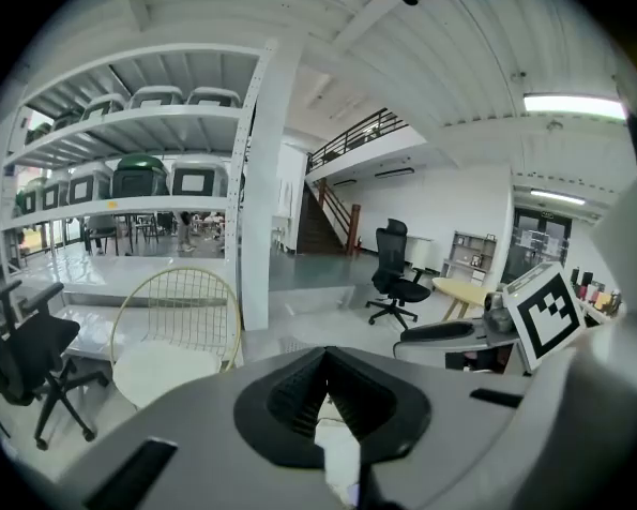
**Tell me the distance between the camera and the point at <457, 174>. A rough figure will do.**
Around 9 feet

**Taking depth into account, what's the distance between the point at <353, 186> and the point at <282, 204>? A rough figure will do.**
Around 10 feet

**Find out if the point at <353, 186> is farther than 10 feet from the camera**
Yes

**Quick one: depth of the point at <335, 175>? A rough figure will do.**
Around 17 feet

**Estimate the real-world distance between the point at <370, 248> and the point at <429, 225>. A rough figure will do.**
Around 6 feet

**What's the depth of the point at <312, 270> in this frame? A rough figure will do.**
Around 8 feet

